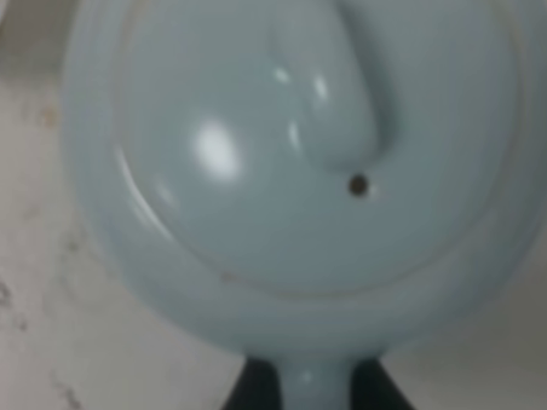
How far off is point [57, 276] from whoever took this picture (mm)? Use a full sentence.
The estimated depth of point [57, 276] from the camera is 215 millimeters.
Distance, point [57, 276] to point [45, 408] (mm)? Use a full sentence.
The vector from point [57, 276] to point [45, 408] has a length of 38 millimeters.
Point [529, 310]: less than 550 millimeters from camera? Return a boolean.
True
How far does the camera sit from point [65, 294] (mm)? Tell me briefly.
The depth at point [65, 294] is 215 millimeters.
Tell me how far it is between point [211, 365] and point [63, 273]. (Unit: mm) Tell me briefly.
Between point [211, 365] and point [63, 273], the distance is 51 millimeters.
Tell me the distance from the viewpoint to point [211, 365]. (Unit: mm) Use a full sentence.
The distance from the camera to point [211, 365] comes out to 219 millimeters.
